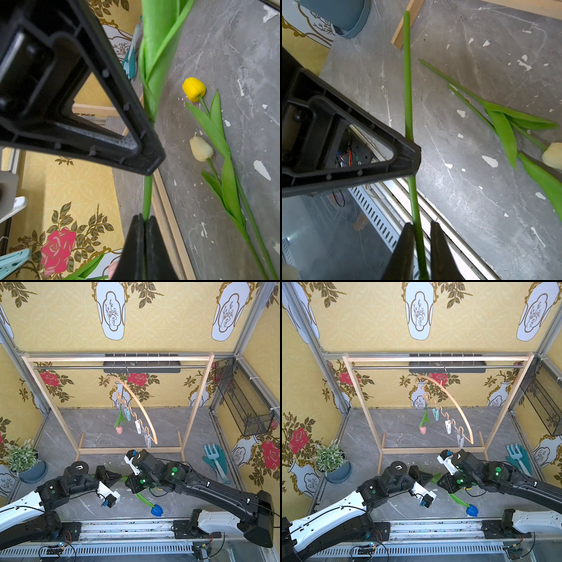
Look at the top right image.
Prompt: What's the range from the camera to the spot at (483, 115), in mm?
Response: 268 mm

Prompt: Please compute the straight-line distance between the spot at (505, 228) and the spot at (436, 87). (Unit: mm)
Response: 252 mm

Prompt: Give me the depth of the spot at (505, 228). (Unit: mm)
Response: 241 mm

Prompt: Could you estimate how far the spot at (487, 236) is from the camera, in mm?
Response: 251 mm

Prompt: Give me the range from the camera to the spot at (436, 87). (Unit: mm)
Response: 313 mm

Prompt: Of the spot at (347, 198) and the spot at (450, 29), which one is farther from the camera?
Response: the spot at (347, 198)

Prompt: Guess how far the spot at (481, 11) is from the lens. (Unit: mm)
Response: 283 mm

